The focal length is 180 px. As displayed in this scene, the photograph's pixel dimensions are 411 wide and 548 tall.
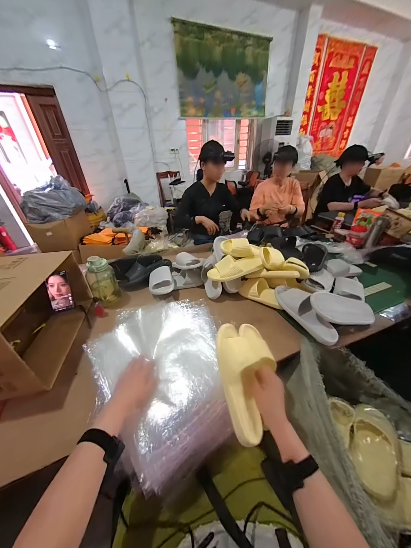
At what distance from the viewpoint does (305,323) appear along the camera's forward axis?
0.656 metres

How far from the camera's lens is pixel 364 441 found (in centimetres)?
57.1

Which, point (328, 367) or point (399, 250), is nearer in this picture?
point (328, 367)

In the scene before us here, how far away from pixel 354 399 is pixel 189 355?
27.49 inches

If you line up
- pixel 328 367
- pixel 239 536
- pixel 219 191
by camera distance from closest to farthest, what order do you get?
pixel 239 536 → pixel 328 367 → pixel 219 191

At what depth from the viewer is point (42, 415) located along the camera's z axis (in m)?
0.490

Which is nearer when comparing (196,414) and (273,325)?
(196,414)

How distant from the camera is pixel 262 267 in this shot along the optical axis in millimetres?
786

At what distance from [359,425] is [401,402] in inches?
6.86

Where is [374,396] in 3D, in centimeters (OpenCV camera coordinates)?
(63.9, 46.4, 69.8)

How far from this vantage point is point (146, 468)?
1.236ft

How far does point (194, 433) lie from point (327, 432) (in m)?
0.349

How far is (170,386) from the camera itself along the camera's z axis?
50.4 cm

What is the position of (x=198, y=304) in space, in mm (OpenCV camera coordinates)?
(-28, 128, 774)

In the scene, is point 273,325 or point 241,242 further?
point 241,242

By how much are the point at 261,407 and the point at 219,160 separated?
136.4 cm

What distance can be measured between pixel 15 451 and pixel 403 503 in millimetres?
1016

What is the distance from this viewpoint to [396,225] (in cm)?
117.1

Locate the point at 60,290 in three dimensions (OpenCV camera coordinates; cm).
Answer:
(-58.4, 6.5, 74.4)

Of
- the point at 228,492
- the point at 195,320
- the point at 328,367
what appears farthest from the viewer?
the point at 328,367

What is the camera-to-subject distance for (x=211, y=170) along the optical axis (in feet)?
4.365

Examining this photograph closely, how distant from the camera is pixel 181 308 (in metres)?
0.731

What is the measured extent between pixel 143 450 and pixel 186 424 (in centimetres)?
9.9
